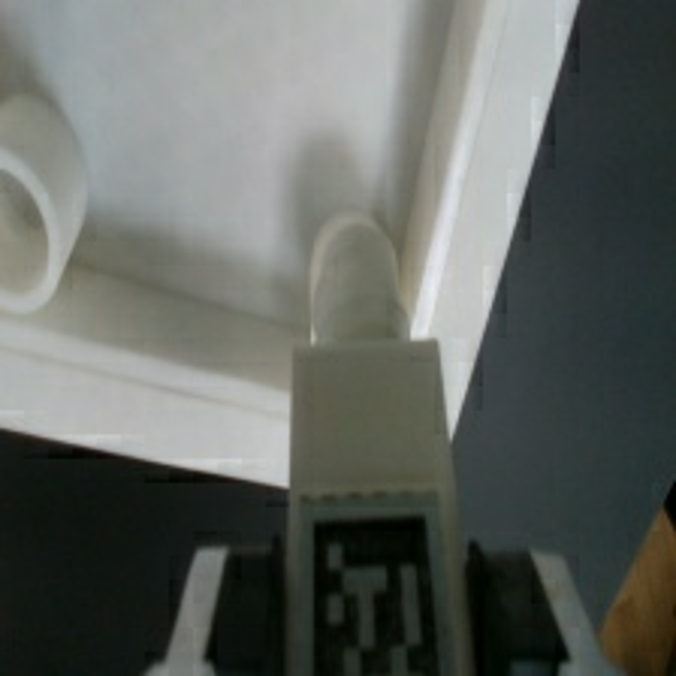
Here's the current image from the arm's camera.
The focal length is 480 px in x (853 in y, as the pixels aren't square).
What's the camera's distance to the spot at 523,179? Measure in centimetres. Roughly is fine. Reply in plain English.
16 cm or so.
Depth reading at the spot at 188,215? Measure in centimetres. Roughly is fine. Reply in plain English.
18 cm or so.
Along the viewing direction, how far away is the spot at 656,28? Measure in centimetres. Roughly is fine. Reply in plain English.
Estimated at 17 cm.
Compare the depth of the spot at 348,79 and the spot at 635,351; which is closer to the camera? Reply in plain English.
The closer one is the spot at 348,79.
